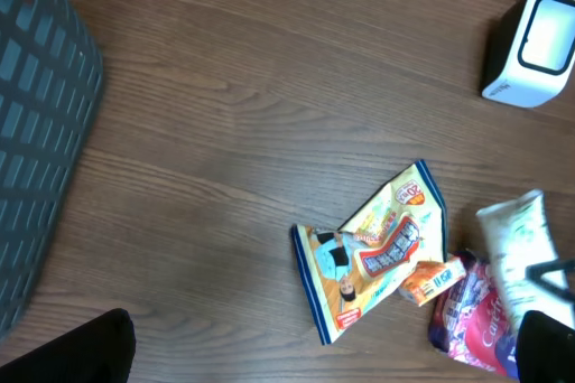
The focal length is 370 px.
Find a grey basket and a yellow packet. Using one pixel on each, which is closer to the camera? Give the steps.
Grey basket: pixel (30, 57), depth ≈ 27.3 cm
Yellow packet: pixel (356, 259), depth ≈ 42.0 cm
Depths: 27.3 < 42.0
Closer to the camera: grey basket
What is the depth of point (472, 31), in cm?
50.9
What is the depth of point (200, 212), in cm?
43.7
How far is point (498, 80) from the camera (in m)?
0.463
